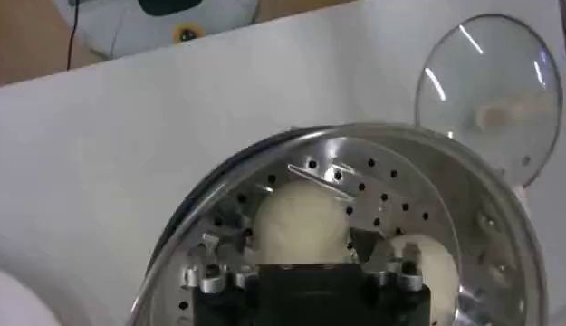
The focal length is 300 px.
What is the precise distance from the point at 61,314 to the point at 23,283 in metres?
0.049

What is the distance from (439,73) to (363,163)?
0.286 m

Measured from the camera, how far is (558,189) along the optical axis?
51.4 cm

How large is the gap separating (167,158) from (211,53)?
13.7cm

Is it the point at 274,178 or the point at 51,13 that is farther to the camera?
the point at 51,13

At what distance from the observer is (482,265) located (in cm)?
25.0

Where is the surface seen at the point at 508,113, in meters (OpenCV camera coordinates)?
(0.329, -0.072, 0.423)

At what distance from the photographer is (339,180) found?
0.814 feet

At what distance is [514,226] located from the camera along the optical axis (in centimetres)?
20.8

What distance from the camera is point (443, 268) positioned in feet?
0.728

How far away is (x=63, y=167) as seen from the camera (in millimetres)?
313

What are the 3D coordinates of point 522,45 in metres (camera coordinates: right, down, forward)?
(0.394, -0.193, 0.478)

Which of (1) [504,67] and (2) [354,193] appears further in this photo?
(1) [504,67]

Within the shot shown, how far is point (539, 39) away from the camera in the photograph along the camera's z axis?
1.597 ft

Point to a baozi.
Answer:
[302, 222]

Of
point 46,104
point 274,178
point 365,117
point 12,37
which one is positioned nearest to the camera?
point 274,178

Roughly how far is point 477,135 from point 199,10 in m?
0.737

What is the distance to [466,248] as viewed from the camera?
10.30 inches
